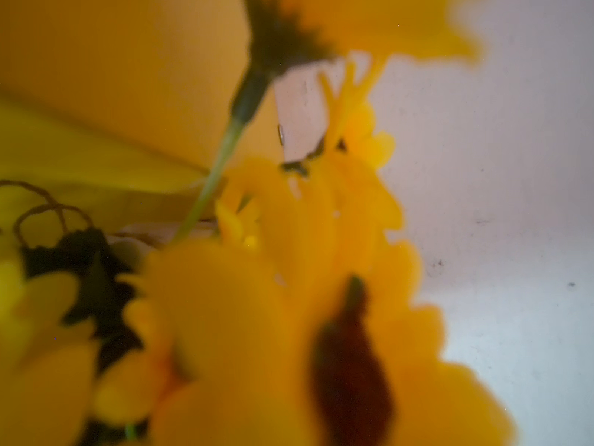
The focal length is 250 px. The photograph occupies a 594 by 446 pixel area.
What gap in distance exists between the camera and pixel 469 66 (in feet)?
0.447

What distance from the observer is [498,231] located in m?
0.138

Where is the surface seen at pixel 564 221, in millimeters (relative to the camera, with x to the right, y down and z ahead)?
(128, -1, 135)

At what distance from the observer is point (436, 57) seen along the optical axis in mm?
137

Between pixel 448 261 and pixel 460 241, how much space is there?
12 millimetres

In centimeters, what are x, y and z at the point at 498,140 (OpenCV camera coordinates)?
(10.0, -3.8, 13.6)

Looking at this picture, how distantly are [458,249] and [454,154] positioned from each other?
46 millimetres

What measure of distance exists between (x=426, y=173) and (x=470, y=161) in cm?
2.1

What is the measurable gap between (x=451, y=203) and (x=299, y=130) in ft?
0.292

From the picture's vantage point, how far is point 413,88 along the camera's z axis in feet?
0.456

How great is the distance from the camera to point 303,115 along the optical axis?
0.144 m

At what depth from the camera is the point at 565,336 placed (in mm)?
136

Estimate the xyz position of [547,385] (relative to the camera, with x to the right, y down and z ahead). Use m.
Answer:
(0.122, 0.075, 0.137)

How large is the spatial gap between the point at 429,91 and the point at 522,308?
11.2 centimetres

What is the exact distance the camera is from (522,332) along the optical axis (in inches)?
5.43

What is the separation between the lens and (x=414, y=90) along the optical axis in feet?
0.456

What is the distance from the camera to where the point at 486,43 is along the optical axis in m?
0.135
